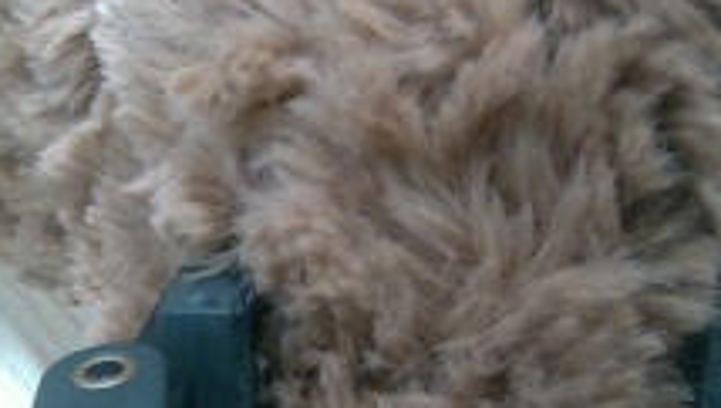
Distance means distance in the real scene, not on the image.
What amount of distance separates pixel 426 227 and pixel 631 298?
22 millimetres

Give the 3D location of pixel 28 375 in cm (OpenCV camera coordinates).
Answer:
(-7.6, 4.0, 17.1)

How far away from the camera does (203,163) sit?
0.084 metres

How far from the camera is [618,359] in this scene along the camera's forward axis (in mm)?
73

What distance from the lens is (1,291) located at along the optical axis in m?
0.193

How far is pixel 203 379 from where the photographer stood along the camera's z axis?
7.8 cm

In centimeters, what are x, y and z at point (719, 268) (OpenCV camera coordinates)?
(3.6, 0.6, 7.2)

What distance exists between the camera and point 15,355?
176mm

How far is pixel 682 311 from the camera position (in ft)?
0.237

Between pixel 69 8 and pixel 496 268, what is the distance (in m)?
0.084

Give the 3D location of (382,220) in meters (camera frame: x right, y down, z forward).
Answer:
(0.002, 0.002, 0.076)

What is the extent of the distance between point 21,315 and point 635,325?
16.0 cm

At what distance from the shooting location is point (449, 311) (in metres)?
0.075

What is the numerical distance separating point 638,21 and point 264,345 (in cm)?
5.2

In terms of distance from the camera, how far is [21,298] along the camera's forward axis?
190 mm

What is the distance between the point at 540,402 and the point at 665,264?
0.062 ft

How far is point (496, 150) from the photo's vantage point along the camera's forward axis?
7.3 cm

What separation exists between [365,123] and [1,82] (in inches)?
3.45
